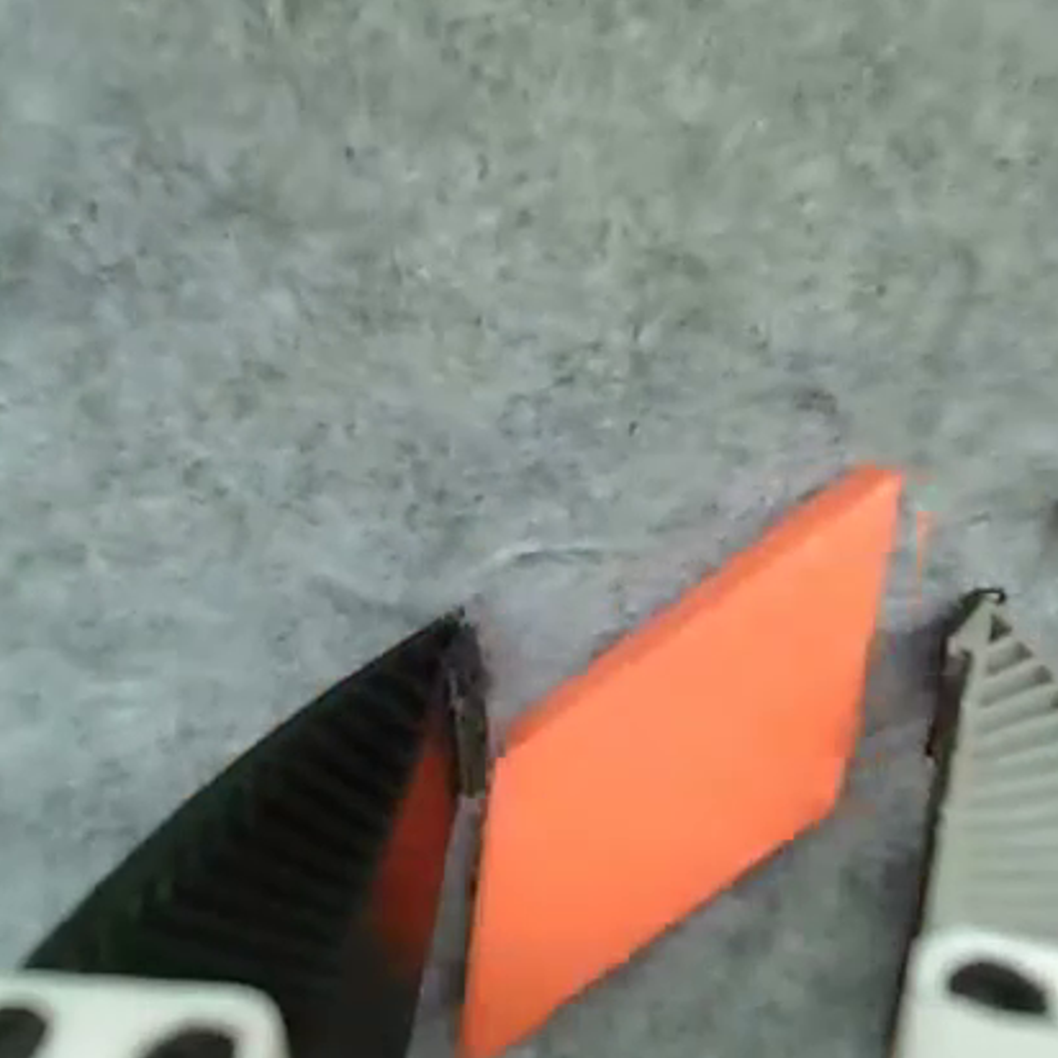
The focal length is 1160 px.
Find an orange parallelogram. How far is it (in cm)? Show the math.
Pixel: (697, 745)
Opposite edges: (598, 657), (753, 862)
Apparent size = sqrt((753 - 598)**2 + (862 - 657)**2) = 257 px
Actual size ~ 2.6 cm
Depth = focal length * actual size / apparent size = 1160 * 2.6 / 257 = 11.7 cm
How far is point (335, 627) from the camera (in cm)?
11.9
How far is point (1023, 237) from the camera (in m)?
0.115
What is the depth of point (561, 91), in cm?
11.1
